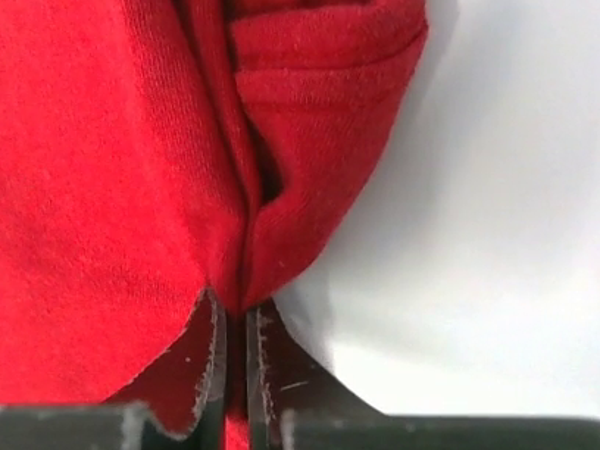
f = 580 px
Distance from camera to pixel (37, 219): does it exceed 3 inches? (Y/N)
Y
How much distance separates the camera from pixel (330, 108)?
I'd estimate 0.099 metres.
